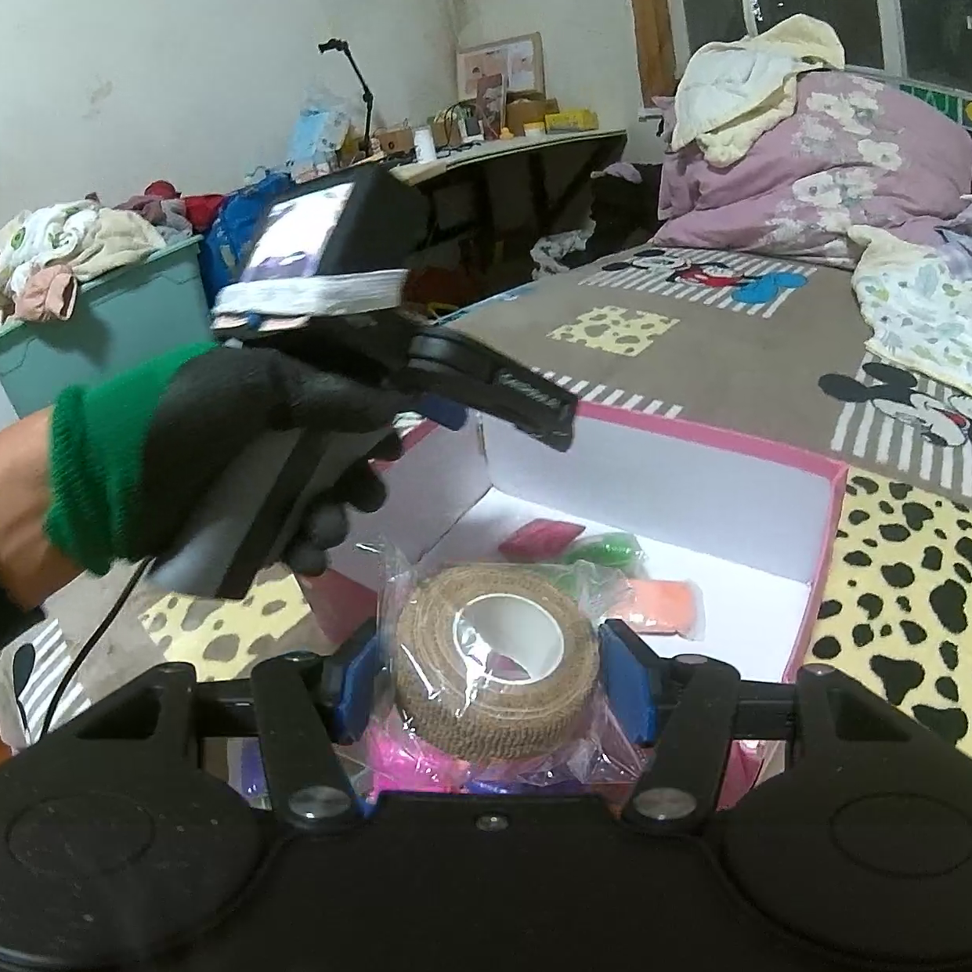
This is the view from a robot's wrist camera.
Of the two, the teal bin at (139,311) and the brown tape roll at (479,714), which one is farther back?
The teal bin
Is the breadth of the brown tape roll at (479,714) smaller than 10 cm? Write 1 for yes and 0 for no.
1
The teal bin at (139,311) to the brown tape roll at (479,714), how far?
111.1 cm
